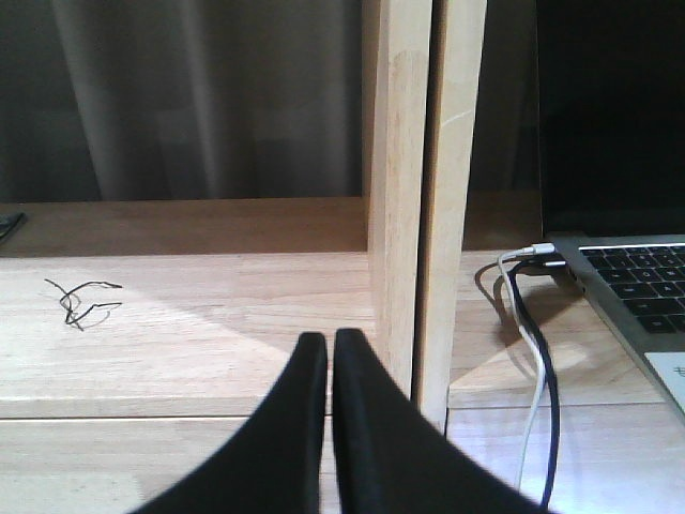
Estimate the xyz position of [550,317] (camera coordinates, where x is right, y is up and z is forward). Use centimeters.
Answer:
(16.2, -6.1, 39.5)

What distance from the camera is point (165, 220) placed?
0.558m

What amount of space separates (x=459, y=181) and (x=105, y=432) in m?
0.271

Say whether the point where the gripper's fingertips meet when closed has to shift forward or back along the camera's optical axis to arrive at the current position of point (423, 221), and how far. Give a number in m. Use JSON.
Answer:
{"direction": "forward", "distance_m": 0.168}

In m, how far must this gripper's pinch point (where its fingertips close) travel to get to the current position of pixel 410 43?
0.163

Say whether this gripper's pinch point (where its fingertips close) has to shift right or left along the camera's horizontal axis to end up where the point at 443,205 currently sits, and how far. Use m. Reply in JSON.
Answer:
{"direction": "right", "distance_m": 0.058}

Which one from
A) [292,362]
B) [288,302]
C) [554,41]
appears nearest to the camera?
[292,362]

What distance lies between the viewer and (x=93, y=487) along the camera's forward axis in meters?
0.370

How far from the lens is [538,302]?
0.413m

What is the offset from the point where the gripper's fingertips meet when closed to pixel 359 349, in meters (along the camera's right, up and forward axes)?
(0.005, 0.007, -0.016)

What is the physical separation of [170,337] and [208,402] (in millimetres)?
69

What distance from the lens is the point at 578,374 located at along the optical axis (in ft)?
1.124

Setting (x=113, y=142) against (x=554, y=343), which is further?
(x=113, y=142)

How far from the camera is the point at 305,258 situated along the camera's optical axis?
18.63 inches

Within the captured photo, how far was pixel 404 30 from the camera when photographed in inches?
9.06

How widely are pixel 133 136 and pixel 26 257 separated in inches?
8.14

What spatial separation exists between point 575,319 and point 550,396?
8.6cm

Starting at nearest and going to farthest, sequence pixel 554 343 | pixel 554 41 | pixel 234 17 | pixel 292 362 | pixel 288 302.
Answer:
1. pixel 292 362
2. pixel 554 343
3. pixel 288 302
4. pixel 554 41
5. pixel 234 17

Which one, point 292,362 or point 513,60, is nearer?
point 292,362

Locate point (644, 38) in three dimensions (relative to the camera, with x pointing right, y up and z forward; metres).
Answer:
(0.273, 0.171, 0.465)

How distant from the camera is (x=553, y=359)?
1.162ft

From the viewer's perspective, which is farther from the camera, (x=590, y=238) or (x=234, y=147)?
(x=234, y=147)

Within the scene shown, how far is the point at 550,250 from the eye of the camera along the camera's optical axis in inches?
17.98

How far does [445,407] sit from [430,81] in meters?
0.205

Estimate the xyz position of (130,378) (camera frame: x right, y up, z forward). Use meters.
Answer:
(-0.130, -0.093, 0.345)

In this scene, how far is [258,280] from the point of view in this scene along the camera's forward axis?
1.453ft
